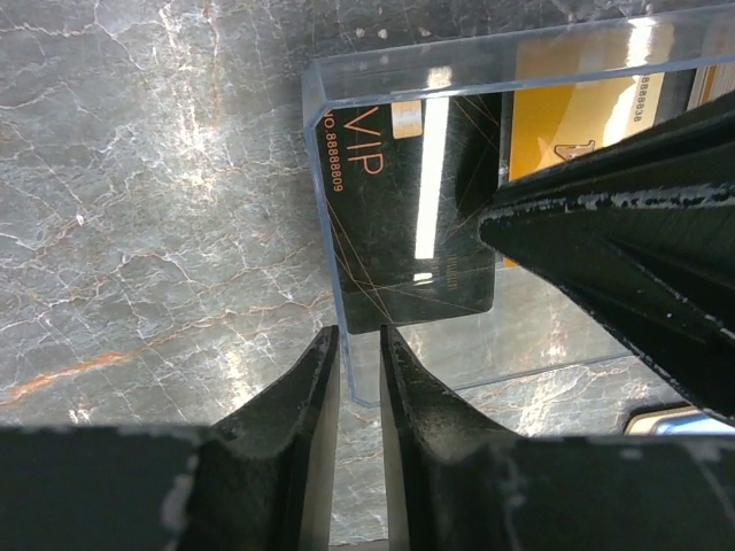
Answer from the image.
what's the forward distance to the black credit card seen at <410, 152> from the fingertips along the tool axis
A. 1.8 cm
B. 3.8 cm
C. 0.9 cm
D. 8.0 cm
B

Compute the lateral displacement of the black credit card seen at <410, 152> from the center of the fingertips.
right: 1.5 cm

